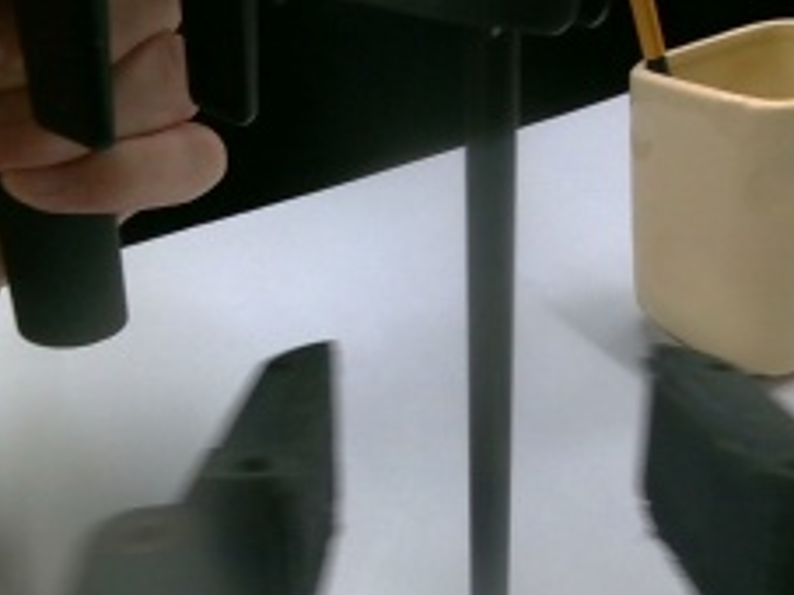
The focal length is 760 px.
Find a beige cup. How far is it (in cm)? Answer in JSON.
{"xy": [788, 113], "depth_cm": 22.6}
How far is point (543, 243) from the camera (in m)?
0.42
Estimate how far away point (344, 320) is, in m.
0.39
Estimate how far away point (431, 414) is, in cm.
31.0
